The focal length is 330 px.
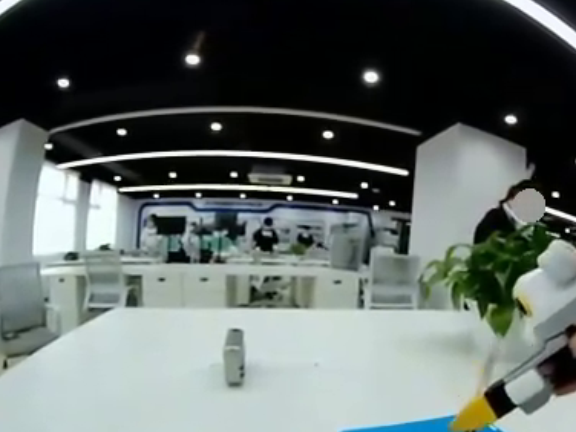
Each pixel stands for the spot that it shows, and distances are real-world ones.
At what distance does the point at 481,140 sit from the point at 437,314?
281.6 cm

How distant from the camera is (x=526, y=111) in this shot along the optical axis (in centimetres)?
259.1

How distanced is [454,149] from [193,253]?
4338mm

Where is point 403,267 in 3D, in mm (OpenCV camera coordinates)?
(1037, 449, 2749)

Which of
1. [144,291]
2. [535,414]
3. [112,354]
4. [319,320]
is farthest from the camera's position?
[144,291]

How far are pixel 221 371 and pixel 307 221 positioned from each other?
4.88m

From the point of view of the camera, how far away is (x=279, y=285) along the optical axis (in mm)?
4739

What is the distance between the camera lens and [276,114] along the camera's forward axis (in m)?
3.99

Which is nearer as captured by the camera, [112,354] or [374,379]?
[374,379]

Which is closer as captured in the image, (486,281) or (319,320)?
(486,281)

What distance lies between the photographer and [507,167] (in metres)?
3.04

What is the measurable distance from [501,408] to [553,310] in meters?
0.10

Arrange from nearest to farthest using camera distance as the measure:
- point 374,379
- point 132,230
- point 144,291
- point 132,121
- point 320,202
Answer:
point 374,379
point 144,291
point 132,121
point 320,202
point 132,230

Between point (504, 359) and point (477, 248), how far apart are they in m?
0.27

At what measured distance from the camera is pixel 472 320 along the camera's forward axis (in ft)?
3.24

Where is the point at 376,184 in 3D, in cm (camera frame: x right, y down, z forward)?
(141.2, -54.3, 520.3)

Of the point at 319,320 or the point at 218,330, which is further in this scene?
the point at 319,320

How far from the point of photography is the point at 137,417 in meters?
0.35

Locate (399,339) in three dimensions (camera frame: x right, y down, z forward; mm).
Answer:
(286, 319, 760)

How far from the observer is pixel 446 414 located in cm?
35.0

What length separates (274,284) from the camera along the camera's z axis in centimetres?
475.0

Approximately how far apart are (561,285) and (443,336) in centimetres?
69.4

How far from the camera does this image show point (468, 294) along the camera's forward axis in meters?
0.66
